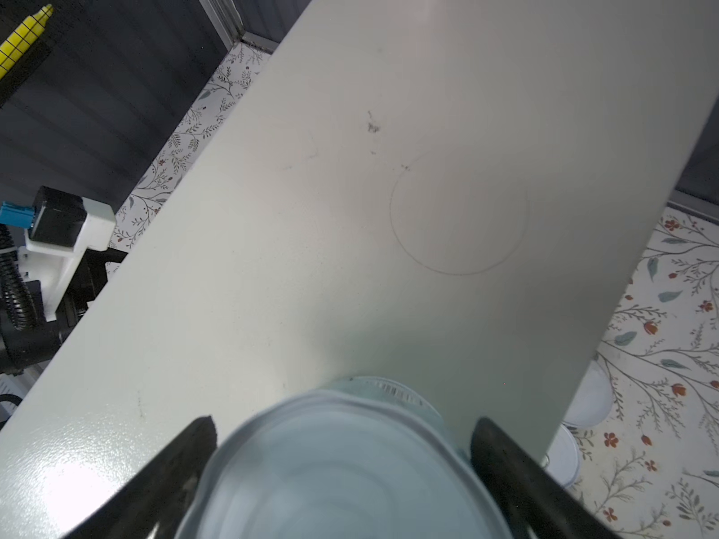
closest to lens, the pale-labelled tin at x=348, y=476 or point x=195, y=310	the pale-labelled tin at x=348, y=476
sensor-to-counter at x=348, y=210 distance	14.9 cm
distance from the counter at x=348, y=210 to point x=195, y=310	8.9 cm
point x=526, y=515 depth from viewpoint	7.2 cm
